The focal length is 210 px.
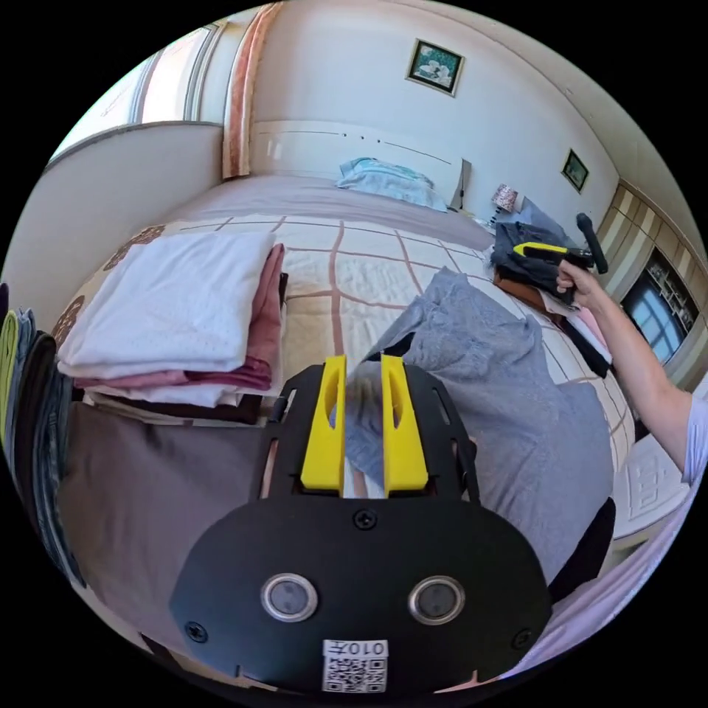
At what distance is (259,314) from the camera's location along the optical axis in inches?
8.37

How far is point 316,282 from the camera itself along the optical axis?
0.37 meters

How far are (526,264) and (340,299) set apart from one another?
0.63 metres

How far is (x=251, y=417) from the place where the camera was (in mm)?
190

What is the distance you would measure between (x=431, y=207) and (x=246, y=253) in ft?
5.45

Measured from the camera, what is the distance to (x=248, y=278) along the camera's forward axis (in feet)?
0.60

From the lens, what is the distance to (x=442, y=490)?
57 mm

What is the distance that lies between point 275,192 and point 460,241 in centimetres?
100.6

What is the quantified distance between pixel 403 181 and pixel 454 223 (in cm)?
55.9

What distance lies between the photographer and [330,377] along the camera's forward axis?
10.3cm

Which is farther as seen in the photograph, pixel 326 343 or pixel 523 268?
pixel 523 268

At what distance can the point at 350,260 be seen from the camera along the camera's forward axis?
45.7 cm

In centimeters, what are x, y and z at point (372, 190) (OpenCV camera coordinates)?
(11.9, -120.9, 117.4)

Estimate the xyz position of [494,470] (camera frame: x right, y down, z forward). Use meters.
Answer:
(0.175, 0.138, 0.206)

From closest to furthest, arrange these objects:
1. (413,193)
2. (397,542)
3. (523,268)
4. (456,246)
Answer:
(397,542)
(523,268)
(456,246)
(413,193)

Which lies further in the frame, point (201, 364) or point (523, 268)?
point (523, 268)

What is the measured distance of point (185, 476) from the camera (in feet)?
0.42

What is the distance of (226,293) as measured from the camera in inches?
6.52

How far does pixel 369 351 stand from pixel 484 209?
2602 millimetres

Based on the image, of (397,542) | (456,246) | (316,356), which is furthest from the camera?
(456,246)

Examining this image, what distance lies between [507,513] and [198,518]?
338 millimetres

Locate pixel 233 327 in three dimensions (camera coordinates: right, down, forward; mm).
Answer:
(-98, -27, 149)

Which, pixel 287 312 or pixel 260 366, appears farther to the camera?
pixel 287 312
